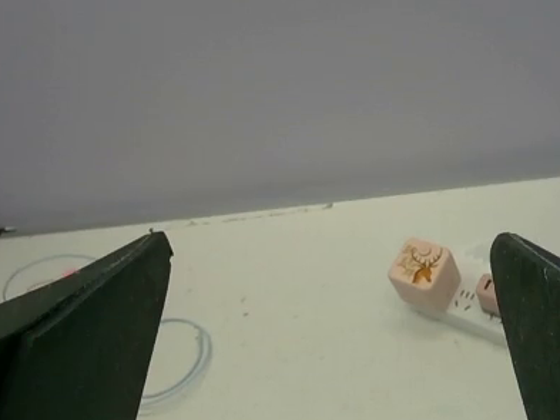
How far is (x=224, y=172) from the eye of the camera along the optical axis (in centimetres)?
91.4

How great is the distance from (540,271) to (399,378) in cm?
52.4

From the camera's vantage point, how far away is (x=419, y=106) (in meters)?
0.764

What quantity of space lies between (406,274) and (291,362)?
0.176 m

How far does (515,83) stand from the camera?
71.2 cm

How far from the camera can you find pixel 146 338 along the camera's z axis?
13.7 cm

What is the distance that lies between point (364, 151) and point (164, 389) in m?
0.424

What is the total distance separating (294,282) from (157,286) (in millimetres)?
621

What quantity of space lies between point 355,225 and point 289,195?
15.3 cm

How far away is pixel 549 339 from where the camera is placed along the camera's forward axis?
0.351ft

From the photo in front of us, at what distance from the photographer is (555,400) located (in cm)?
10.5

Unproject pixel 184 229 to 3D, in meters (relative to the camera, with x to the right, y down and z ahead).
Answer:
(-0.152, 0.031, 0.923)

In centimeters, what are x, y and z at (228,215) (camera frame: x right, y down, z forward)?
(-8.1, 0.8, 91.7)

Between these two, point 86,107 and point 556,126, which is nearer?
point 556,126

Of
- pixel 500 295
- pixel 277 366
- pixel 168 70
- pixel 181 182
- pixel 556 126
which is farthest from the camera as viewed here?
pixel 181 182

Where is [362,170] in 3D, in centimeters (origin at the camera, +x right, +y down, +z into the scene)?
(12.8, -6.2, 85.8)

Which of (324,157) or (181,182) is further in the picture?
(181,182)

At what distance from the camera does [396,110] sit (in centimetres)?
77.5

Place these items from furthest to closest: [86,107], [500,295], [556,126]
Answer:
[86,107] > [556,126] > [500,295]

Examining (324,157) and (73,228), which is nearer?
(324,157)

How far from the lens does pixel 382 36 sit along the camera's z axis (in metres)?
0.708

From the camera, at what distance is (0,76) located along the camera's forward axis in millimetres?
873

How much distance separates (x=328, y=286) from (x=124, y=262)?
62.2cm
